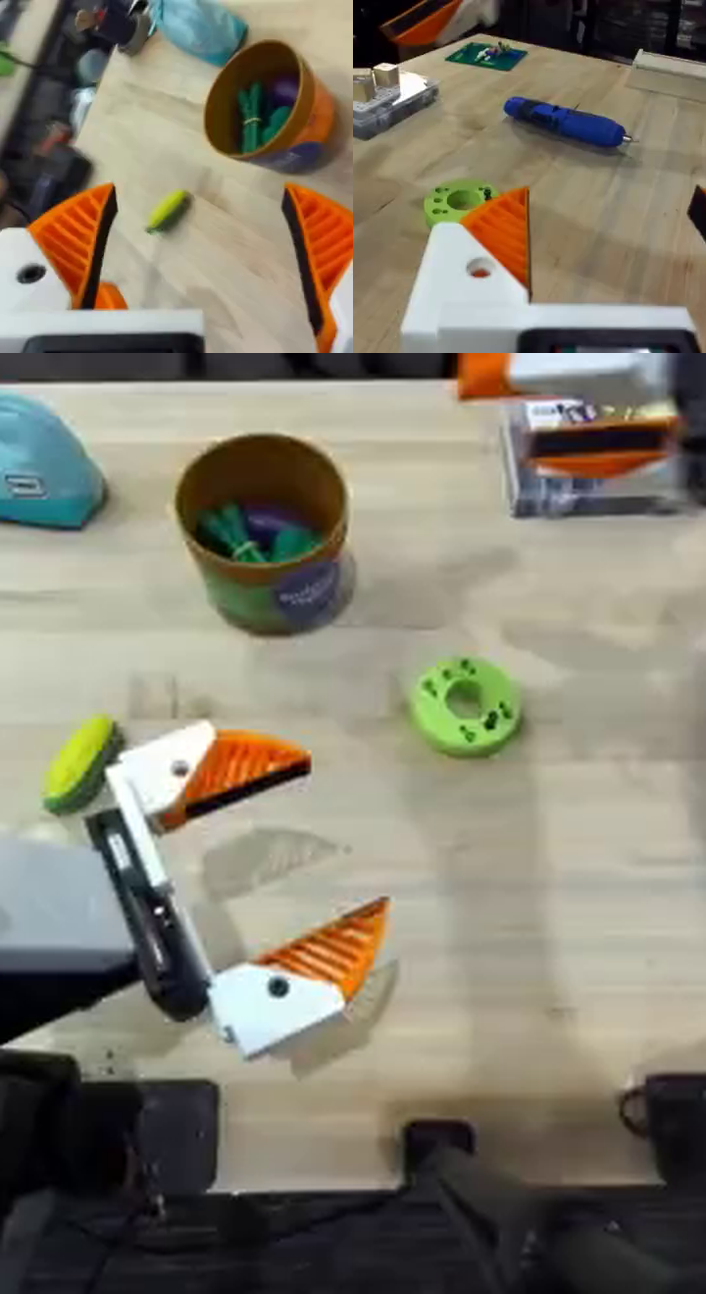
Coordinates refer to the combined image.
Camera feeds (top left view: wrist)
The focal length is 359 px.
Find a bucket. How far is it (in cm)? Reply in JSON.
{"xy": [271, 103], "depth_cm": 44.8}
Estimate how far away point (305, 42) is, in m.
0.487
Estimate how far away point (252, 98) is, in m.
0.443
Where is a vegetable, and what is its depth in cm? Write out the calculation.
Position in the image: (166, 208)
Endpoints: (152, 233), (186, 190)
Apparent span = √((186 − 152)² + (233 − 190)²) = 55 px
Actual span ≈ 9.3 cm
Depth = focal length × actual span ÷ apparent span = 359 × 9.3 ÷ 55 = 60.7 cm
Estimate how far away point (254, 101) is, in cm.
43.9
